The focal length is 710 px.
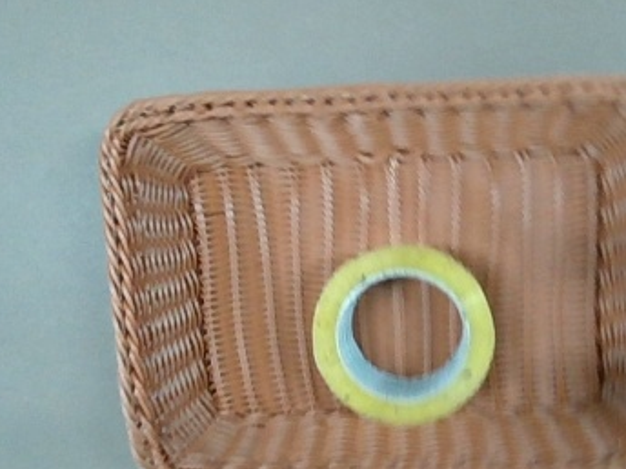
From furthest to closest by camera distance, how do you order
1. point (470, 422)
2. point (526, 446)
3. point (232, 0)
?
point (232, 0), point (470, 422), point (526, 446)

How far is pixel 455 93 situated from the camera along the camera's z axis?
41.4 cm

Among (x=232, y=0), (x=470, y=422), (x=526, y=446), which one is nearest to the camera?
(x=526, y=446)

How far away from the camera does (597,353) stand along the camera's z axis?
456 millimetres

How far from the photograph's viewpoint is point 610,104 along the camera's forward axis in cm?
40.3

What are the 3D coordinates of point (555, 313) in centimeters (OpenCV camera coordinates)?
(16.4, 5.3, 45.8)

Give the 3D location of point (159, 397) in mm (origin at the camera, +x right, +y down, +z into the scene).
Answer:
(-99, 107, 467)

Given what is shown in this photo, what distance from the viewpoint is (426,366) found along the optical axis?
18.69 inches

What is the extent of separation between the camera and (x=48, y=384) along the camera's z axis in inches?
20.81

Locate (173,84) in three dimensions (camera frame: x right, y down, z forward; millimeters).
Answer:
(-92, -99, 507)

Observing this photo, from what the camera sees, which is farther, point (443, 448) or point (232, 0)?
point (232, 0)

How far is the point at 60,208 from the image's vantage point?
52.4 centimetres

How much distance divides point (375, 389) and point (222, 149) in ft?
0.601

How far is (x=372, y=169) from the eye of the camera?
47.8 cm

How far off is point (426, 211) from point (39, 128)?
0.895 ft

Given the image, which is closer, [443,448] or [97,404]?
[443,448]

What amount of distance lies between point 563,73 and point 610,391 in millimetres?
214

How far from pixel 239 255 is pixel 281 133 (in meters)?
0.092

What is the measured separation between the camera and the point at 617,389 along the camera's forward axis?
17.19 inches

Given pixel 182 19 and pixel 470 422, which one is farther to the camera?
pixel 182 19

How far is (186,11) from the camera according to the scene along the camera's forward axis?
505 millimetres

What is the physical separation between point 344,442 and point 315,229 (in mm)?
144

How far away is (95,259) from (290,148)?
0.163 m
